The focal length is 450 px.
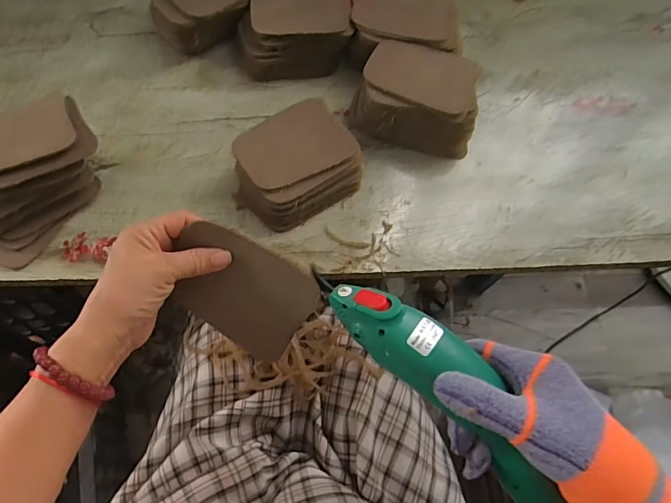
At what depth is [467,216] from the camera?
52.7 centimetres

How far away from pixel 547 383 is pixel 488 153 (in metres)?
0.342

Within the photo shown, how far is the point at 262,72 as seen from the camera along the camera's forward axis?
0.573 metres

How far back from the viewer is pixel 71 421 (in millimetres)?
272

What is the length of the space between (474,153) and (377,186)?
13.0 centimetres

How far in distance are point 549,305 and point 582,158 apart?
1.871ft

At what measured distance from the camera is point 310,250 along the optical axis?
1.587 ft

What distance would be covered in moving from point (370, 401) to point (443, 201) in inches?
9.33

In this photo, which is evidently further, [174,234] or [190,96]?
[190,96]

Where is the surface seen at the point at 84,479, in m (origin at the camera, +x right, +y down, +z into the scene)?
(-0.267, 0.243, 0.445)

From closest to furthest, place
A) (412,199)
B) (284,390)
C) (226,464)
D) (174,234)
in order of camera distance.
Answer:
(174,234)
(226,464)
(284,390)
(412,199)

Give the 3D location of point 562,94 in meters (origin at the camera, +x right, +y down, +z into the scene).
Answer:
(0.283, -0.200, 0.629)

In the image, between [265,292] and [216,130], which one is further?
[216,130]

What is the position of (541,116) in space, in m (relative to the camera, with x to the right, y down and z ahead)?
(0.249, -0.168, 0.610)

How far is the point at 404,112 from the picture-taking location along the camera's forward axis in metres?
0.517

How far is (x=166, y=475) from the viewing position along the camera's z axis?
364 millimetres

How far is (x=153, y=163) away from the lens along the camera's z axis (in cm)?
51.2

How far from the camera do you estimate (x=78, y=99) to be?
1.774 feet

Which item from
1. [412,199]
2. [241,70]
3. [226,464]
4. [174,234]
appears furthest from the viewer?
[241,70]

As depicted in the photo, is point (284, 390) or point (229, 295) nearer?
point (229, 295)

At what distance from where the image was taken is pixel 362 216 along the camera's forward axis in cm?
51.0

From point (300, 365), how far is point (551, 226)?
31.7 centimetres

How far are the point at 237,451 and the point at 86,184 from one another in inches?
12.38
